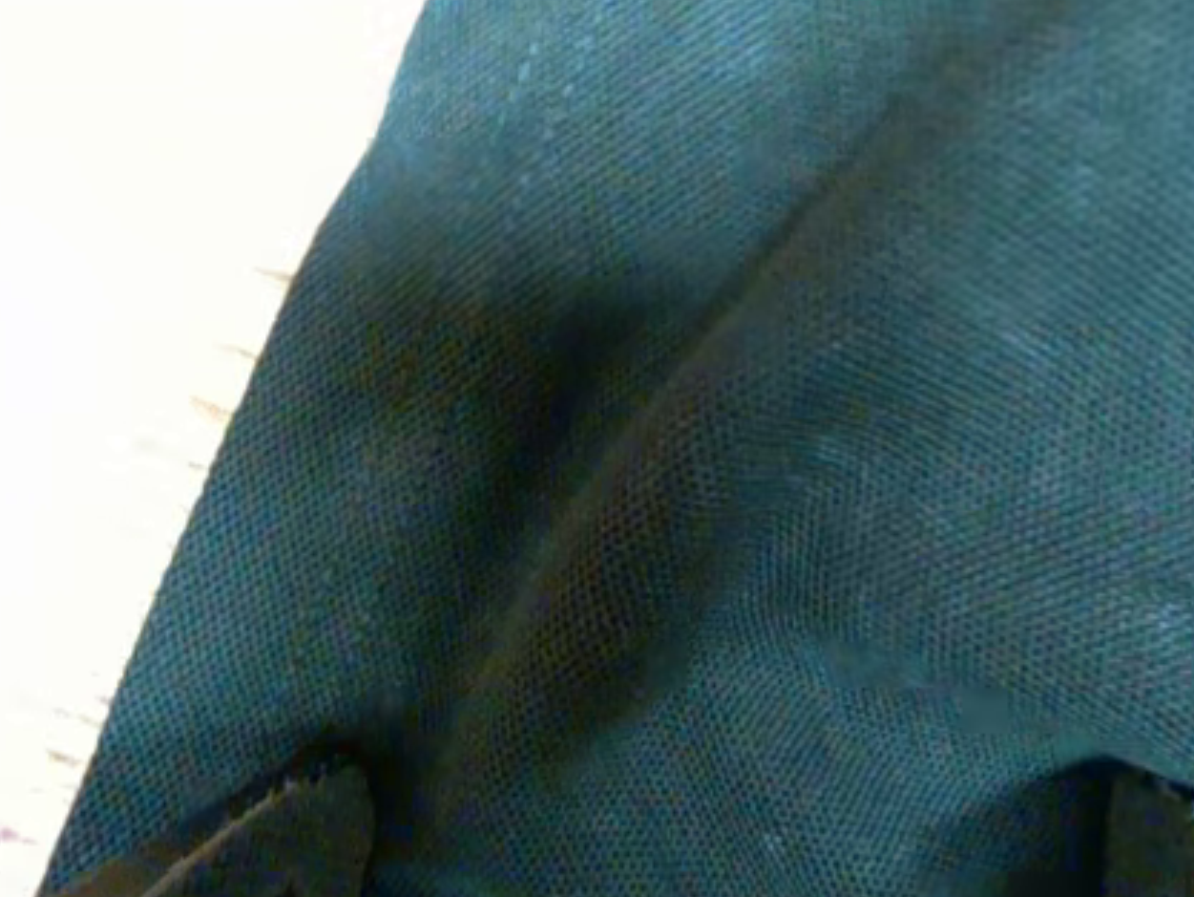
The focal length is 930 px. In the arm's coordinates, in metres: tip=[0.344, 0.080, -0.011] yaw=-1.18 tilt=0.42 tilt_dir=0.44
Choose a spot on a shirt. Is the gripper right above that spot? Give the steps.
Shirt: at (963, 385)
Spot straight below the gripper: (727, 801)
Gap right in the image ~ 0.022 m
Gap up in the image ~ 0.043 m
Image right, in the arm's axes = (cos(yaw), sin(yaw)) = (cos(-1.18), sin(-1.18)) = (0.381, -0.925)
Image up, in the arm's axes = (-sin(yaw), cos(yaw)) = (0.925, 0.381)
Move = gap right * image right + gap up * image up = 0.022 * (0.381, -0.925) + 0.043 * (0.925, 0.381) = (0.048, -0.004) m
Goal = tip + move = (0.344, 0.080) + (0.048, -0.004) = (0.392, 0.076) m
Distance to move = sqrt(0.048**2 + (-0.004)**2) = 0.048 m
Lined up (within 0.02 m)? 0.048 >= 0.02, so no
